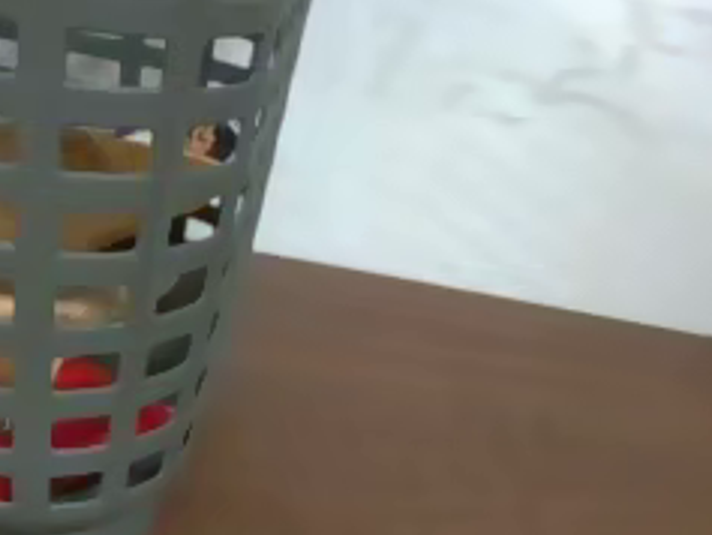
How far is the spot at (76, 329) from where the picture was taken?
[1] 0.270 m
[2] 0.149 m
[1]
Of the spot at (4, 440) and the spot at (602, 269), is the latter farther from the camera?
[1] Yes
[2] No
[1]
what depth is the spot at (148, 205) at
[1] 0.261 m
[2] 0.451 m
[1]
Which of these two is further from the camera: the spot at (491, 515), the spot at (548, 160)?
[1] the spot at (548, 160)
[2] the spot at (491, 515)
[1]
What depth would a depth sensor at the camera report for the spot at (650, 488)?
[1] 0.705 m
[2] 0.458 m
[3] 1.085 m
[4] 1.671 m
[2]
